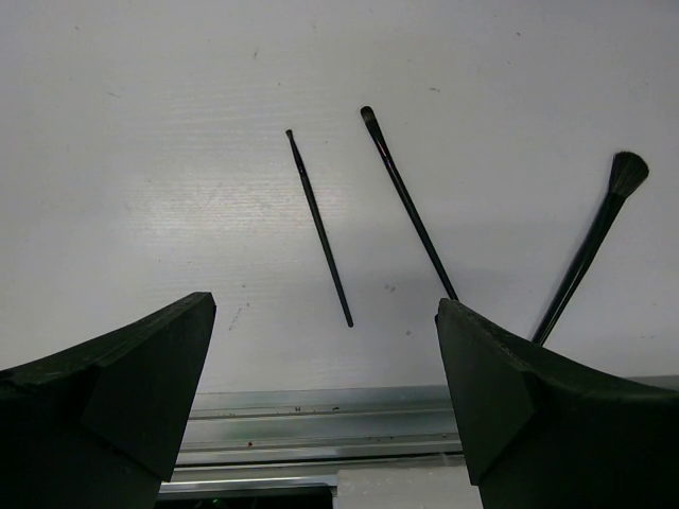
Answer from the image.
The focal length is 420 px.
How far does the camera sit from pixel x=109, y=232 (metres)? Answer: It's about 0.333 metres away.
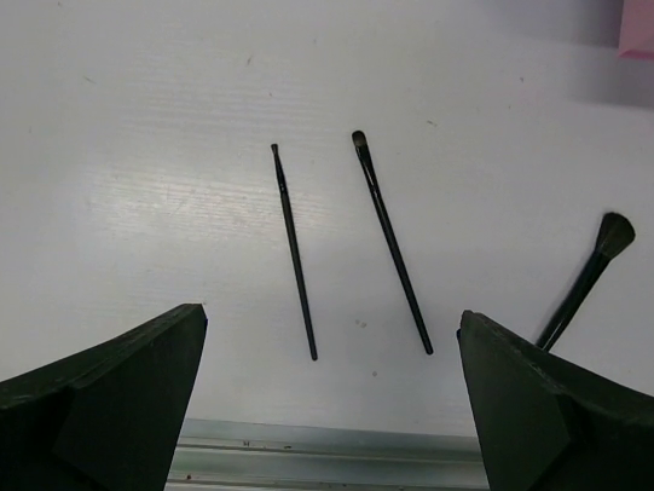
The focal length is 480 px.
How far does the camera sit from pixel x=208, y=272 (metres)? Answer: It's about 0.357 metres away.
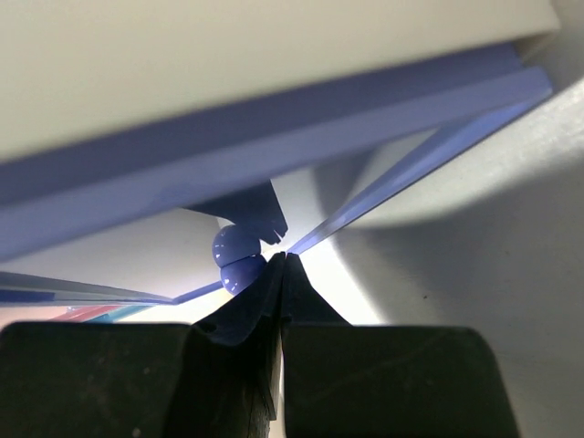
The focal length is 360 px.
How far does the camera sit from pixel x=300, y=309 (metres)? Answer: It's about 0.086 metres away.
